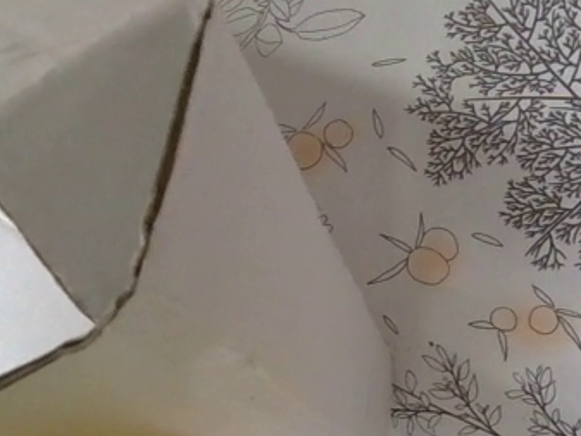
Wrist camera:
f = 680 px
In camera coordinates, the point at (273,107) has a depth of 19.6 cm.
The point at (381,37) and the point at (419,405) sit about 9.8 cm from each other.
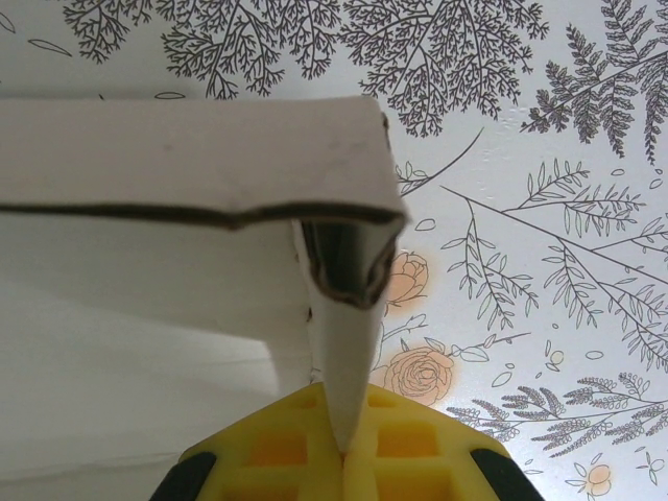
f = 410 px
In camera coordinates, the point at (478,289) has a depth of 14.4 cm.
The point at (461,262) and the point at (88,458) sit about 14.7 cm from each other.
